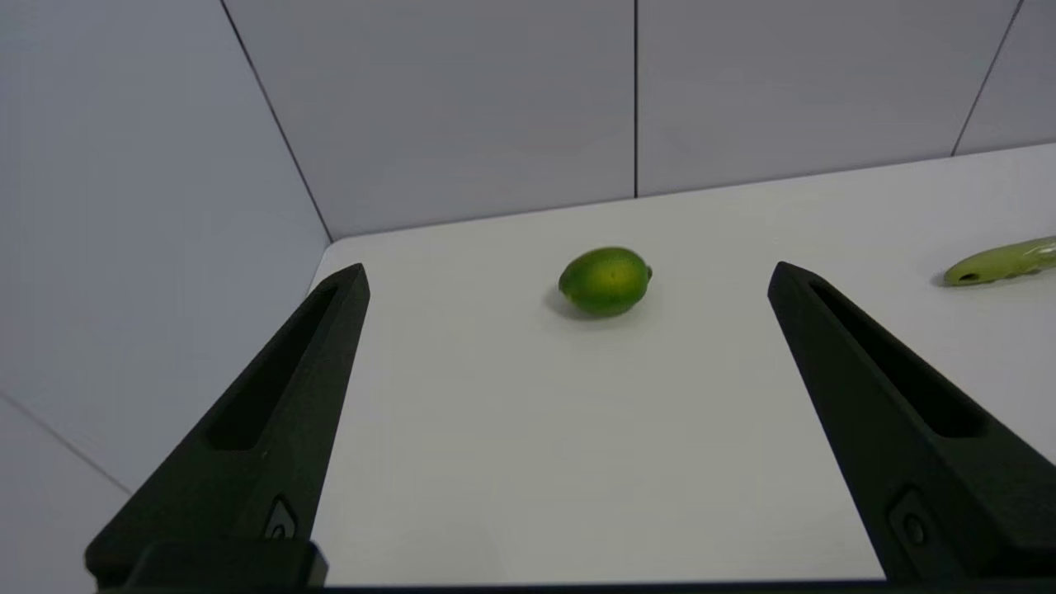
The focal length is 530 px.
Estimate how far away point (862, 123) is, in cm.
64.4
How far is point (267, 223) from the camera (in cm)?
55.8
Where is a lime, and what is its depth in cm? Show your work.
Pixel: (603, 281)
Endpoints: (579, 307), (633, 252)
Apparent size = √((633 - 579)² + (307 - 252)²) = 77 px
Physical size ≈ 7.3 cm
Distance from the camera = focal length · physical size / apparent size = 530 · 7.3 / 77 = 50.2 cm
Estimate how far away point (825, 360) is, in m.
0.101
